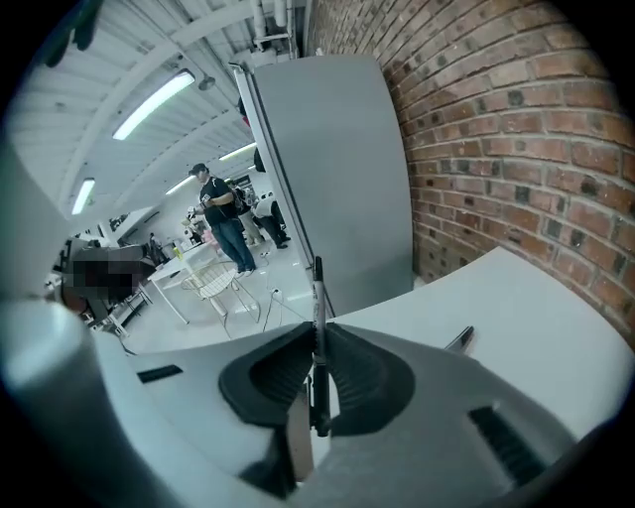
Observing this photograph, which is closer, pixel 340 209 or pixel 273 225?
pixel 340 209

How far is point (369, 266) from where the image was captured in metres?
0.686

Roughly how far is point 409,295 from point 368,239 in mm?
367

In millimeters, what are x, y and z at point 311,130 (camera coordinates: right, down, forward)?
(-23, -408, 436)

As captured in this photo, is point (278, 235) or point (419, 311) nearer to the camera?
point (419, 311)

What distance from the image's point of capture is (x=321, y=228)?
1.911ft

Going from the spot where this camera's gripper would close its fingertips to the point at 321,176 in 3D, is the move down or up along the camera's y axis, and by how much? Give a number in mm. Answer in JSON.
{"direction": "up", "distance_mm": 313}

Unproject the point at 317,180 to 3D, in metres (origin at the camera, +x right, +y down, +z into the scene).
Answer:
(-0.002, -0.246, 0.507)

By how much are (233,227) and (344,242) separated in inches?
82.17

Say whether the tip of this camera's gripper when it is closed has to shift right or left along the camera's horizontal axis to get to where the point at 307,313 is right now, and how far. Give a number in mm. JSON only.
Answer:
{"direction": "left", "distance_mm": 91}

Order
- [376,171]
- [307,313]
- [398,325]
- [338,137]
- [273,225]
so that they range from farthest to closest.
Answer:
[273,225]
[307,313]
[376,171]
[338,137]
[398,325]

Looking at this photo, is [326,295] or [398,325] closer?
[398,325]

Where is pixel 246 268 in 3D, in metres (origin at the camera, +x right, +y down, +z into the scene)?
(-1.234, 0.345, 2.434)

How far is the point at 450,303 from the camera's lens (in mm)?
233

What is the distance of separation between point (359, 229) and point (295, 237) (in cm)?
26.7

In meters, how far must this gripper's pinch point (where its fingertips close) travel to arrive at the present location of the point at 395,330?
0.221

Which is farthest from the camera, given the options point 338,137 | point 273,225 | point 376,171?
point 273,225

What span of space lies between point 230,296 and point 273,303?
2.769ft

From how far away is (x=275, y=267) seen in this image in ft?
7.548

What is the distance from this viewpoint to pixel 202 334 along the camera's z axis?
54.14 inches

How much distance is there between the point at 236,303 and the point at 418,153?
7.344 feet

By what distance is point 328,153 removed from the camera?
1.555 ft

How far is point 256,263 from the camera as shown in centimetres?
265.0

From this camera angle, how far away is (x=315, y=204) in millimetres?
542

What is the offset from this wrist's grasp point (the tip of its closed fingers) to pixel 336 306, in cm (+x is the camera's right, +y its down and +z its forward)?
(11.0, 25.4, 65.5)

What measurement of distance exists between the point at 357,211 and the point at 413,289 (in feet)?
2.067

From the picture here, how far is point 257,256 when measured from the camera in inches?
114.93
